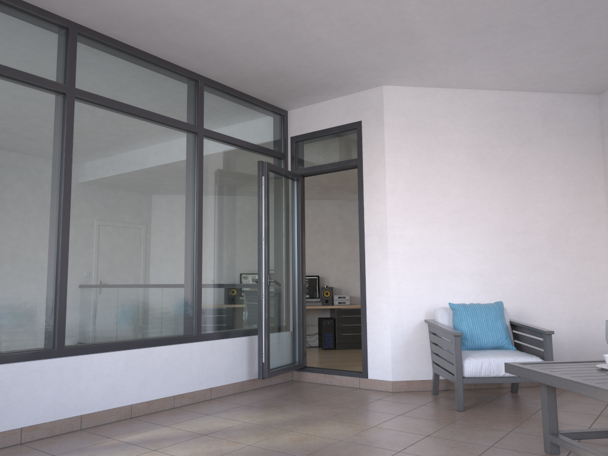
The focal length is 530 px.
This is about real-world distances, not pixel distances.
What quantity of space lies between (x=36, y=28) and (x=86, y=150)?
877 millimetres

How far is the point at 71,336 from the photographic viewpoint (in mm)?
3670

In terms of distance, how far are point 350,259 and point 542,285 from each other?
494 centimetres

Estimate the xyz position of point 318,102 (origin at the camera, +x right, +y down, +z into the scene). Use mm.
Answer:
(154, -1327, 5565)

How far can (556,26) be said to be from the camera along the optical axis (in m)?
4.00

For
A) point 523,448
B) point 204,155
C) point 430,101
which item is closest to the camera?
point 523,448

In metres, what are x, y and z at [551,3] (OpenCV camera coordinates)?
(1.72, -1.57, 3.67)

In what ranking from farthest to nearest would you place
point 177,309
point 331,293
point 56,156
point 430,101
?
point 331,293
point 430,101
point 177,309
point 56,156

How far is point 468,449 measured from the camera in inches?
121

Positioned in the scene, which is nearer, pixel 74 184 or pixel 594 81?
pixel 74 184

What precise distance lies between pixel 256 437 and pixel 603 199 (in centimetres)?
417

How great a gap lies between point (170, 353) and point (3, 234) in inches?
61.7

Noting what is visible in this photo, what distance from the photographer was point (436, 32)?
407cm

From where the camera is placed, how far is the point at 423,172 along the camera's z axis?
5072mm

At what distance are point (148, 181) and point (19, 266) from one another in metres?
1.22

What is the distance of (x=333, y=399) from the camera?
4494 millimetres

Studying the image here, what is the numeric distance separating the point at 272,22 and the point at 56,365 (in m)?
2.84

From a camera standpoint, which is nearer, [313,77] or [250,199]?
[313,77]

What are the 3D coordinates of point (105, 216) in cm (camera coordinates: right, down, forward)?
(-149, -9, 396)

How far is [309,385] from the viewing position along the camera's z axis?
517cm

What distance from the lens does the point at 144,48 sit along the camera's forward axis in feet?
14.0

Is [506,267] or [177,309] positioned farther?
[506,267]

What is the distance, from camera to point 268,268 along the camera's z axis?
488 centimetres
